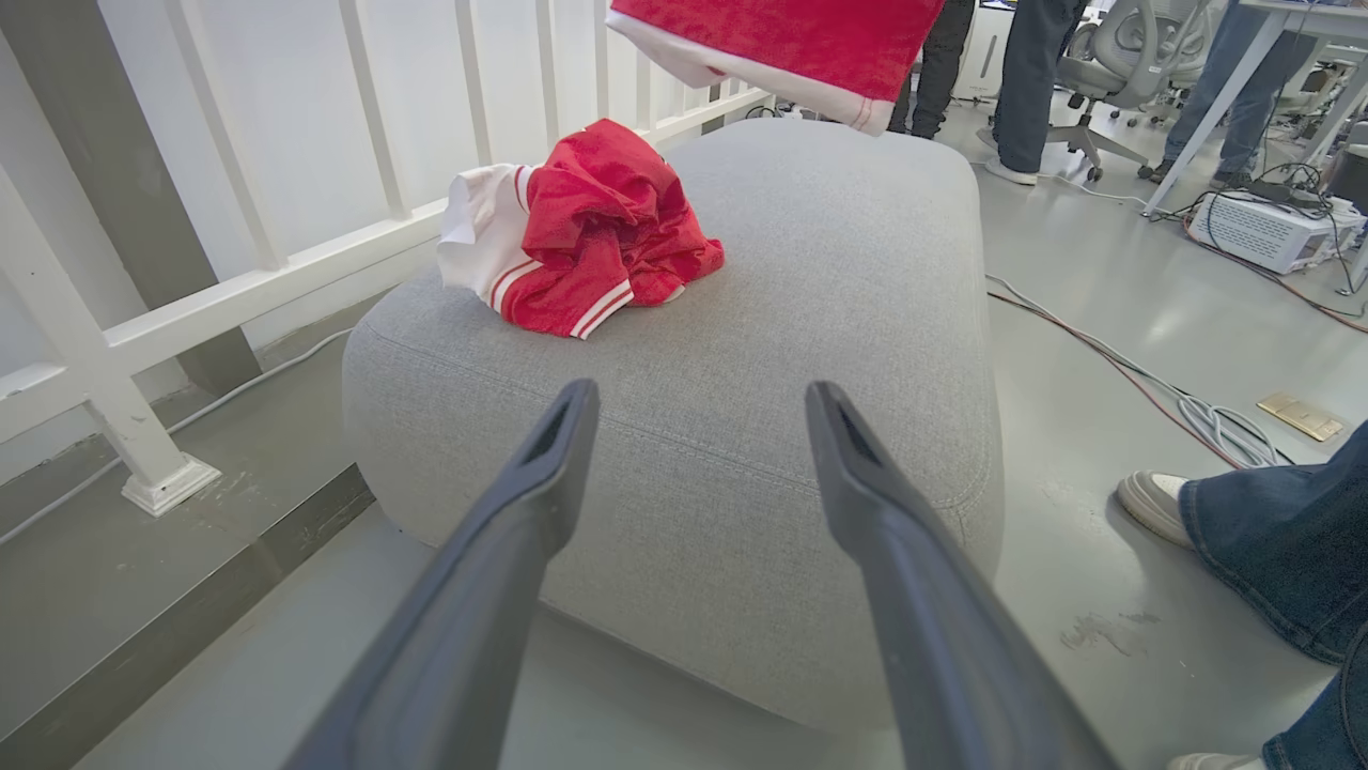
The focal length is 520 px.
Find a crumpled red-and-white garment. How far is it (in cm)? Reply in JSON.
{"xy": [588, 235], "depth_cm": 37.6}
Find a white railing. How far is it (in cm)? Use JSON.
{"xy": [267, 278], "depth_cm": 60.8}
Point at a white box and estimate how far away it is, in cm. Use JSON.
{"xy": [1261, 231], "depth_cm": 159.7}
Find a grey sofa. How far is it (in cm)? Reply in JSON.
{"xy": [813, 322], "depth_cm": 41.2}
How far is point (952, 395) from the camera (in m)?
0.376
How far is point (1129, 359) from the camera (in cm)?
110.3
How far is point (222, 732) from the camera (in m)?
0.440
